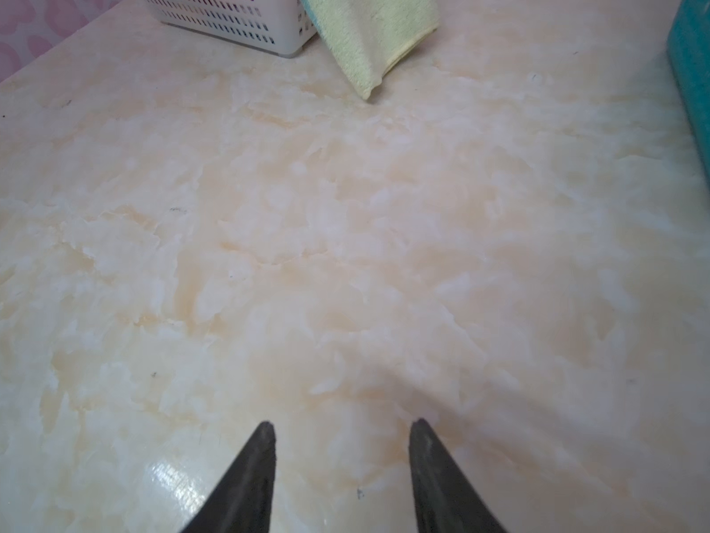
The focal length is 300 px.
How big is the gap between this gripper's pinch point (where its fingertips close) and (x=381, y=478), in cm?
7.3

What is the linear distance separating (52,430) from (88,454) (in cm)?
3.3

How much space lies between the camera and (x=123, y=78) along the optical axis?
35.8 cm

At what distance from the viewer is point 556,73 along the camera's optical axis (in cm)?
26.7

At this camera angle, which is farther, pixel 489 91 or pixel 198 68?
pixel 198 68

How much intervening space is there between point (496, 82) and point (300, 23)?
201 mm

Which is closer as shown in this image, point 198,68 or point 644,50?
point 644,50

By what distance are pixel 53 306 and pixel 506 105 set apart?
1.279 ft

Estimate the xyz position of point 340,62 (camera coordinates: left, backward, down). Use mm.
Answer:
(13, -262, -168)

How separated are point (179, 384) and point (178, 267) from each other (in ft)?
0.270

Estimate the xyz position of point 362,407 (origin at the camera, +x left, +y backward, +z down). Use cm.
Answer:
(-0.4, -16.2, 7.1)

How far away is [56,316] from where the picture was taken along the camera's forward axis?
0.209 m

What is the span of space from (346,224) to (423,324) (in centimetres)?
8.6

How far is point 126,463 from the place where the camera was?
0.161m

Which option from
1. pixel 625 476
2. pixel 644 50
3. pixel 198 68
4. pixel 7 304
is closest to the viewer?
pixel 625 476

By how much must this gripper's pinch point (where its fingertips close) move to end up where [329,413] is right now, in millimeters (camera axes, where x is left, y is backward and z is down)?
(8, -68, 25)

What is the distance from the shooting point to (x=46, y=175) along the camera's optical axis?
287 mm

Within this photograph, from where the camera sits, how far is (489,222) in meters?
0.207

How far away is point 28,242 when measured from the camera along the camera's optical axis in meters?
0.247

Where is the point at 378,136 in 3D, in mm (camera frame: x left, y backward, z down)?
(-19, -257, -104)

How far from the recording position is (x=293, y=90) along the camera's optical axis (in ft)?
0.992

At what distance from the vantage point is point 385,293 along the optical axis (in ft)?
0.627

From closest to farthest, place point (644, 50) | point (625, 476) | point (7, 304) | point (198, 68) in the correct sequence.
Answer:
1. point (625, 476)
2. point (7, 304)
3. point (644, 50)
4. point (198, 68)

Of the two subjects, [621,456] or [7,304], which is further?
[7,304]

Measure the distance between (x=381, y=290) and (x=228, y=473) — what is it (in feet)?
0.441

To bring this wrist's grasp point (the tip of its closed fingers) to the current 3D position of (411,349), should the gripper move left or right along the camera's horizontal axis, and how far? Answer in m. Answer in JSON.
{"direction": "right", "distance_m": 0.038}

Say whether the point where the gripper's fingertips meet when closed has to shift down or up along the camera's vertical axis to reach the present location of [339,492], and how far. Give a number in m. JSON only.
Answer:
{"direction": "down", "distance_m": 0.053}
